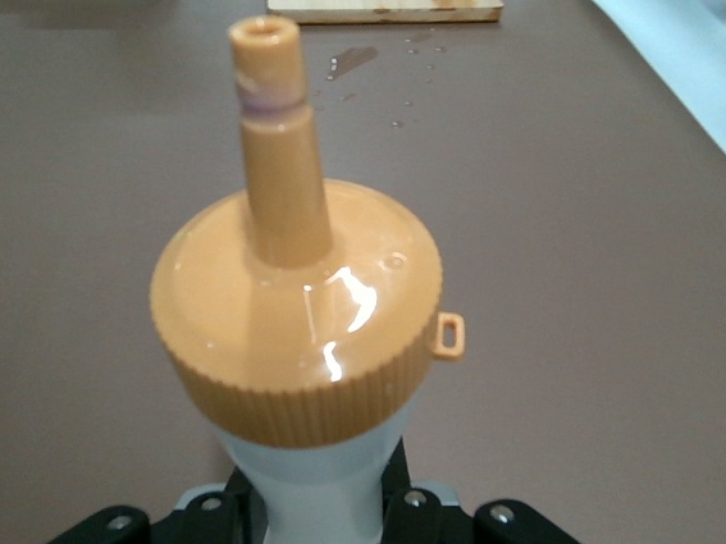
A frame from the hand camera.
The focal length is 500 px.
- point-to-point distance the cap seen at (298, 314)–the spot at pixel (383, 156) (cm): 32
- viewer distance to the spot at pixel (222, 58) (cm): 45
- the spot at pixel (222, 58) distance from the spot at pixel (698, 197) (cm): 42
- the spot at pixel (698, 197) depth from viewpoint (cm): 38
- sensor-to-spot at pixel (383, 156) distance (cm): 38
